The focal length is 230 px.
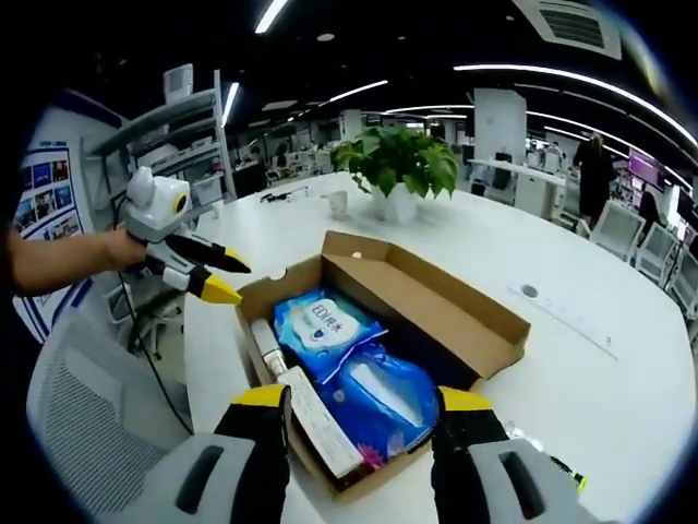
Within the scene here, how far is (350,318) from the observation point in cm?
29.6

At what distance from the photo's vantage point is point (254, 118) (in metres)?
4.598

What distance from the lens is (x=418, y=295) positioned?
1.074ft

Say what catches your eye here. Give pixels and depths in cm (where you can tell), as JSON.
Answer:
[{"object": "blue EDI wipes pack", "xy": [324, 323], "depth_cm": 29.9}, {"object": "potted plant", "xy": [398, 164], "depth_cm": 53.9}, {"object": "grey mesh chair", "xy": [76, 415]}, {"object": "long white carton", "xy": [316, 420], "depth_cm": 16.8}, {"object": "open cardboard shoe box", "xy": [480, 328], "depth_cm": 28.6}]

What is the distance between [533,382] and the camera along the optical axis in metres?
0.220

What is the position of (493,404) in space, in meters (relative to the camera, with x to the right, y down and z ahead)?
(0.160, 0.149, 0.213)

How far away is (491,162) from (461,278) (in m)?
3.658

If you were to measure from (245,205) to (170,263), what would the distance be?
3.800ft

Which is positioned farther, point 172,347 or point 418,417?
point 172,347

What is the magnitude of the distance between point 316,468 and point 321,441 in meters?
0.025

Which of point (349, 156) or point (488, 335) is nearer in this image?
point (488, 335)

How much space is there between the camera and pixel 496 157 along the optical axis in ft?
12.815

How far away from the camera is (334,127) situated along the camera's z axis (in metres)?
5.569

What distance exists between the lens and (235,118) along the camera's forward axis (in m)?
4.302

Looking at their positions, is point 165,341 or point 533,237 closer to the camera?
point 533,237

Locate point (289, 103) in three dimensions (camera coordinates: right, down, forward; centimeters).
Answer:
(-177.1, -448.2, 438.5)

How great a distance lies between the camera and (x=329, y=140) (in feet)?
18.790

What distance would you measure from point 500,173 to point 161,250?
191.94 inches
